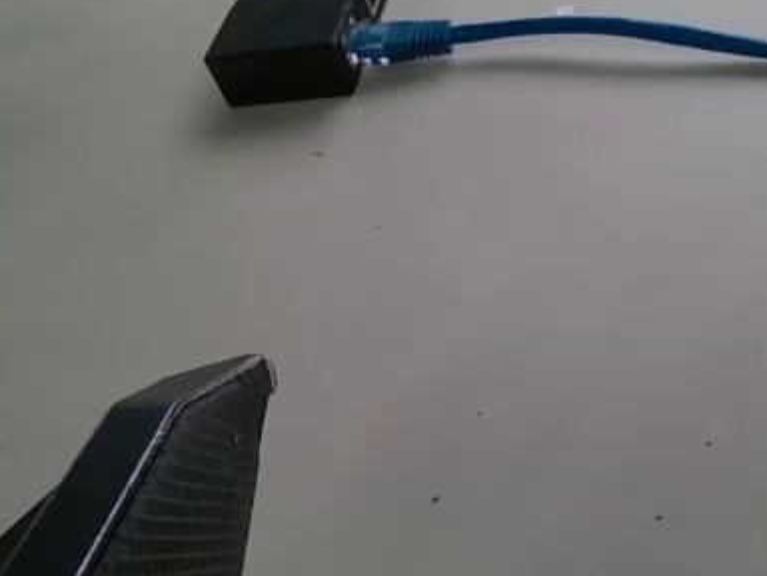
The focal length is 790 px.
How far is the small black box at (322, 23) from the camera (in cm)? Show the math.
Physical size ≈ 5.1 cm
Edges: (219, 35), (380, 17)
Size in the image = sqrt((380 - 219)^2 + (35 - 17)^2) = 162 px
Distance from the camera = focal length * physical size / size in the image = 790 * 5.1 / 162 = 24.9 cm
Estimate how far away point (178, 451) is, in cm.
7.2
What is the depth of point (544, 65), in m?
0.221
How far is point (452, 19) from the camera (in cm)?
24.8
